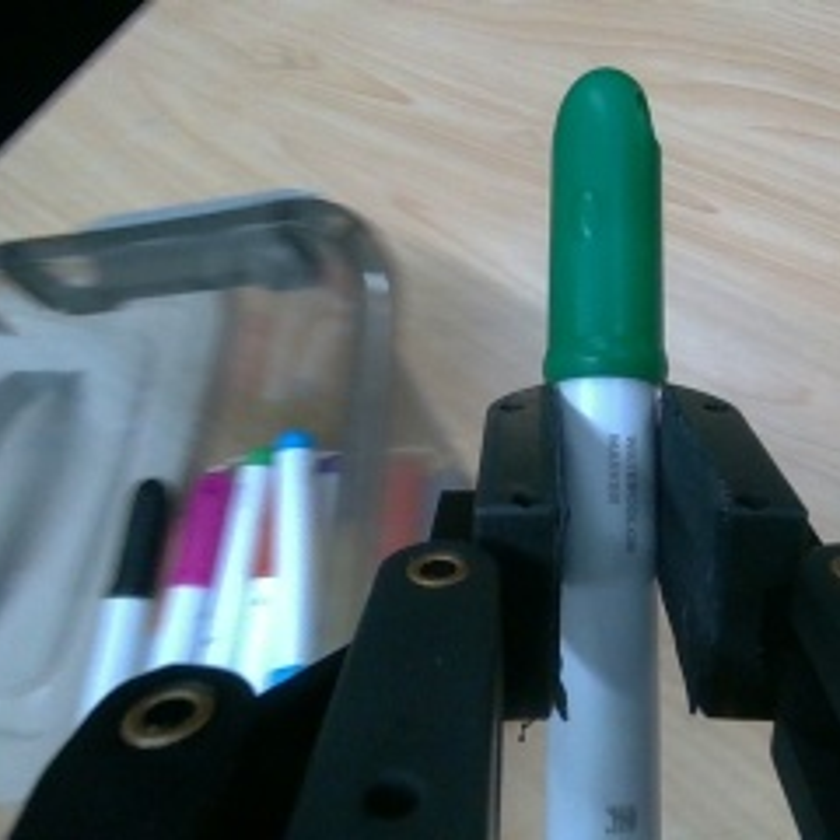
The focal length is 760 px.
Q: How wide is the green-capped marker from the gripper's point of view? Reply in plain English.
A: About 1.6 cm across.
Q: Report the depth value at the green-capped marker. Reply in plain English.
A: 10.5 cm or so.
